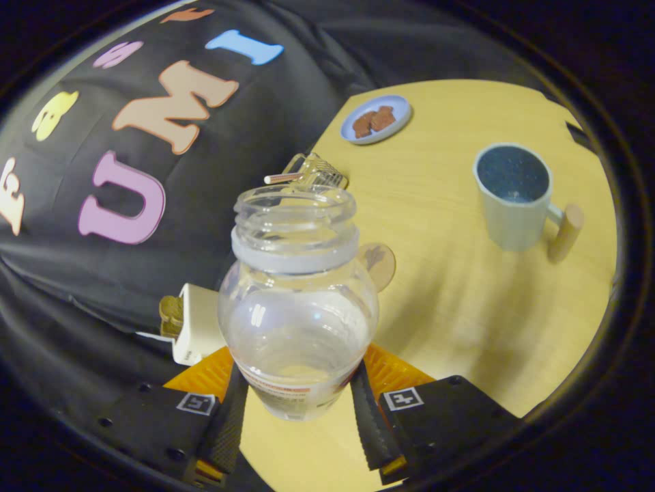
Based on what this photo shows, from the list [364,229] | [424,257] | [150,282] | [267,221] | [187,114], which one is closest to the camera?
[267,221]

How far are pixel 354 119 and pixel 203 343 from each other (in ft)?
2.29

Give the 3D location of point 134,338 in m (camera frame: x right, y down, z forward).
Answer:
(-0.681, 0.379, 0.504)

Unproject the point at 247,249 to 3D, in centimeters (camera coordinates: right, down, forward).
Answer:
(-2.6, 0.1, 6.8)

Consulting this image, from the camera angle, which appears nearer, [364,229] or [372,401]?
[372,401]

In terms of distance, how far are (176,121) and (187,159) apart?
0.507 feet

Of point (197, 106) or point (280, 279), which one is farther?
point (197, 106)

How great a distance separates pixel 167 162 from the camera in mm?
494

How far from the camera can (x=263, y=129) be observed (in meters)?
0.61

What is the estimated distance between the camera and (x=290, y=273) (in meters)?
0.07

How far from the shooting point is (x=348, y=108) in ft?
2.12

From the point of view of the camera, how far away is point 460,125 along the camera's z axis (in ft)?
1.03

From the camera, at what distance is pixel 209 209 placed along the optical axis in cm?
62.2

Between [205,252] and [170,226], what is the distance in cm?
15.7

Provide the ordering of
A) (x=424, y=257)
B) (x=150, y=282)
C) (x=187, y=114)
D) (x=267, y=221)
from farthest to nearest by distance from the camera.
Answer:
(x=150, y=282), (x=187, y=114), (x=424, y=257), (x=267, y=221)

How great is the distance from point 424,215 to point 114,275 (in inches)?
34.73

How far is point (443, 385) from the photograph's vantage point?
0.07m

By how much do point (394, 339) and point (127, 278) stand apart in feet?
2.63

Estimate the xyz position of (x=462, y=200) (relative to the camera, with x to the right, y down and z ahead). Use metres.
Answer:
(0.192, -0.074, 0.270)

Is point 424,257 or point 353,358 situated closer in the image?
point 353,358

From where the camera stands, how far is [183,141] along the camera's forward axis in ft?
1.62

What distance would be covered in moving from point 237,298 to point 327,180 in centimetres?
36.2

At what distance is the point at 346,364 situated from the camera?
79 mm
